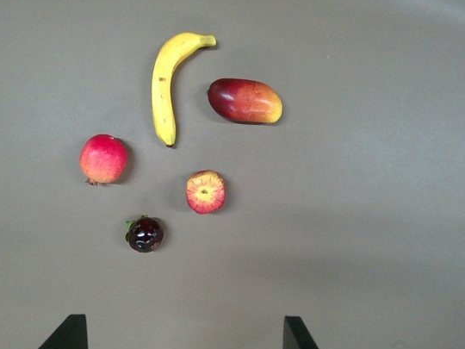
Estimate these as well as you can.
[request] If the left and right halves of the photo were swapped, would the red fruit at column 102, row 160 end up in the left half?
A) no B) yes
[reply] A
[request] Would nudging the camera rightward bring the red fruit at column 102, row 160 closer to the middle of the view?
A) yes B) no
[reply] B
